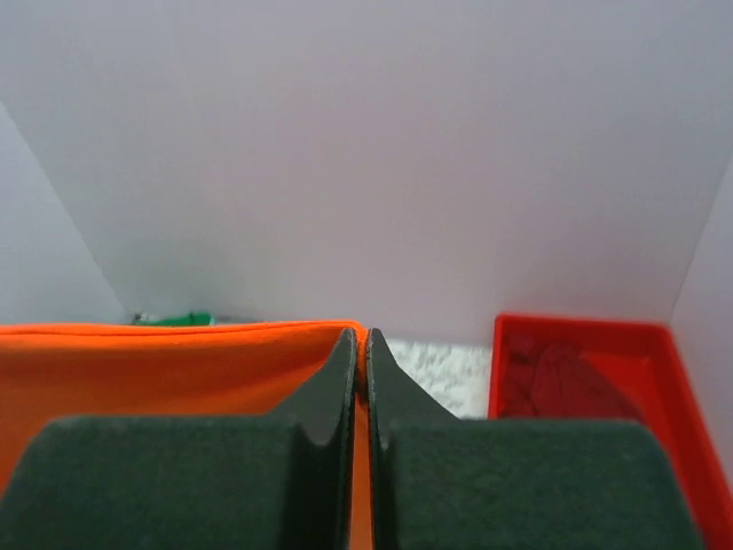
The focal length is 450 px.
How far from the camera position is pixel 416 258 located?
832 mm

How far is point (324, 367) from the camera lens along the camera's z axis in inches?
4.26

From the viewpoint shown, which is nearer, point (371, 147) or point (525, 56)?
point (525, 56)

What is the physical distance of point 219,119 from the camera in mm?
771

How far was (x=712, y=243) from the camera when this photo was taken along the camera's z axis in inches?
24.92

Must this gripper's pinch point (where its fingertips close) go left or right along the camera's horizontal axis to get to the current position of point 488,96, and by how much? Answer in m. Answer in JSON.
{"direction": "right", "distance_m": 0.174}

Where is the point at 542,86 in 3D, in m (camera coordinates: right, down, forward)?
(0.239, -0.264, 0.610)

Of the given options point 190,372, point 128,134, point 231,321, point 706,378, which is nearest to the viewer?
point 190,372

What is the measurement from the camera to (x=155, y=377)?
0.544ft

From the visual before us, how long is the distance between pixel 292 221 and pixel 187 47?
13.06 inches

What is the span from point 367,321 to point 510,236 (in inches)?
13.87

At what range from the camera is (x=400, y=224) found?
79.8 centimetres

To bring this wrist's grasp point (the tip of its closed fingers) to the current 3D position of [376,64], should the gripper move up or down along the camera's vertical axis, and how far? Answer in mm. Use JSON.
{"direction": "up", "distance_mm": 332}

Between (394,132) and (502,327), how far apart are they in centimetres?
40.2

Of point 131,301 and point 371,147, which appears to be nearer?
point 371,147

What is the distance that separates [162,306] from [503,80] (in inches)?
36.16

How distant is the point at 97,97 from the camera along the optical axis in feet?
2.618

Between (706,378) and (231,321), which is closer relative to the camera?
(706,378)

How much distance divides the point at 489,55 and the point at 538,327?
47.8cm

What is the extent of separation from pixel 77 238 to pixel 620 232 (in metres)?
1.093

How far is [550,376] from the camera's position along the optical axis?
78.9cm

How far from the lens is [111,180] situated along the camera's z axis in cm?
90.5

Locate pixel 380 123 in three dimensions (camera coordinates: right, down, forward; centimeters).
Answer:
(2.2, -24.5, 70.1)

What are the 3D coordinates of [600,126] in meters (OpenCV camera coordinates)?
(0.326, -0.214, 0.621)

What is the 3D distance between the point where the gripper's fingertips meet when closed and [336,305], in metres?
0.807

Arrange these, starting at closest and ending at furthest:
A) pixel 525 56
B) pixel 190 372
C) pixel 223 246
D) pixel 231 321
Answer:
pixel 190 372, pixel 525 56, pixel 223 246, pixel 231 321

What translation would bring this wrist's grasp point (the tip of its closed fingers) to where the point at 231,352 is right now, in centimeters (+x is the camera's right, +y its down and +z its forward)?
(-4.6, 0.6, 1.0)
